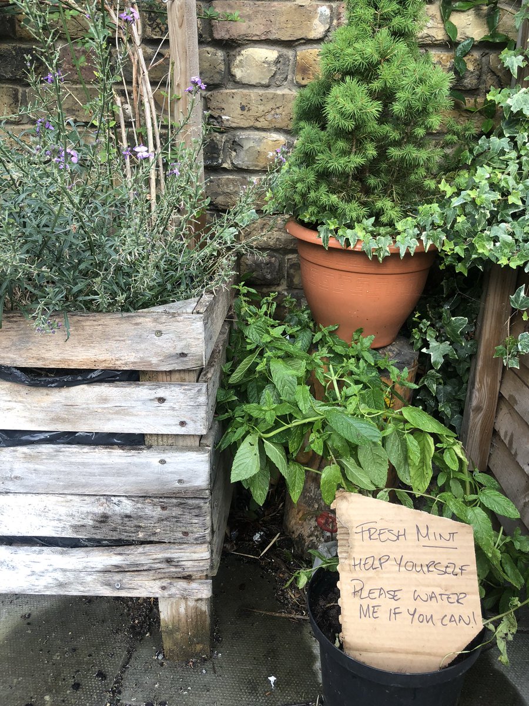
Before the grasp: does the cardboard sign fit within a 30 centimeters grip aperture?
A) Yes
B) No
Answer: A)
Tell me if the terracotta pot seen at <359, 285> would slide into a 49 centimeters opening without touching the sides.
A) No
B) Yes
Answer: B)
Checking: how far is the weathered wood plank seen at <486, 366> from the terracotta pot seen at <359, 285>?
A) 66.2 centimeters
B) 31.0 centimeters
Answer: B)
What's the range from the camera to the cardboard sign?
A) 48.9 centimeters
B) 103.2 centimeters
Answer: B)
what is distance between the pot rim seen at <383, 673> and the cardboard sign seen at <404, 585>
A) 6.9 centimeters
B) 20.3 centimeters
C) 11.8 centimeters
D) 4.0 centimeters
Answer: C)
